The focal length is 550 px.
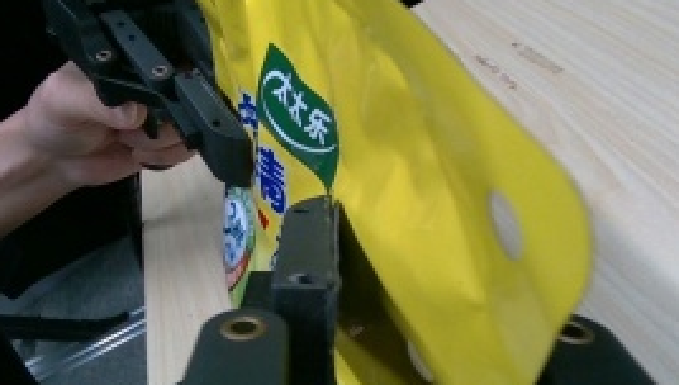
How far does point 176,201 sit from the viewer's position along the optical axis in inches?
15.91

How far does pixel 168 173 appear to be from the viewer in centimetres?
43.6

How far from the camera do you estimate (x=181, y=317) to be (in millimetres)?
317

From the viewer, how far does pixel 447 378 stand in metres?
0.076

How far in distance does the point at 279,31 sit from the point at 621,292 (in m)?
0.179

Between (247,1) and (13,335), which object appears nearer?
(247,1)

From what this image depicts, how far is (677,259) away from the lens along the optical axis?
0.227 metres

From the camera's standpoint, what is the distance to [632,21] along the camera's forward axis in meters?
0.337

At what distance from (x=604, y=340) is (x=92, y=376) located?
142.7 centimetres

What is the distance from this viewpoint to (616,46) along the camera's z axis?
1.075 feet

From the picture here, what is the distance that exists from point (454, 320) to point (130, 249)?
1616 mm

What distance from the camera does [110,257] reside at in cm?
157.8

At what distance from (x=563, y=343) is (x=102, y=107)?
23.3cm

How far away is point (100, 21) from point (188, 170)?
0.212m

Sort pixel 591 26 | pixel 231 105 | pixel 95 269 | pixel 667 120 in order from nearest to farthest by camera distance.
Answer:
pixel 231 105 < pixel 667 120 < pixel 591 26 < pixel 95 269

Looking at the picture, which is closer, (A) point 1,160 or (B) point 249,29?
(B) point 249,29

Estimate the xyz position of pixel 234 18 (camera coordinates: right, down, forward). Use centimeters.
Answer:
(-3.0, -4.9, 15.6)

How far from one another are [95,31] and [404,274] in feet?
0.616

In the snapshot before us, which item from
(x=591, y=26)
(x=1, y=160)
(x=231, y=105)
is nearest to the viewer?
(x=231, y=105)

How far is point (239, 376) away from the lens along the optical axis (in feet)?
0.203

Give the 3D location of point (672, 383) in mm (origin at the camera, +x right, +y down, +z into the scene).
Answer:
(118, 68, 197)

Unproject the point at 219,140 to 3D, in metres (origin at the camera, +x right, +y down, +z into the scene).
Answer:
(-0.039, -0.017, 0.177)

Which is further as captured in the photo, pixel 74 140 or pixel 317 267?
pixel 74 140
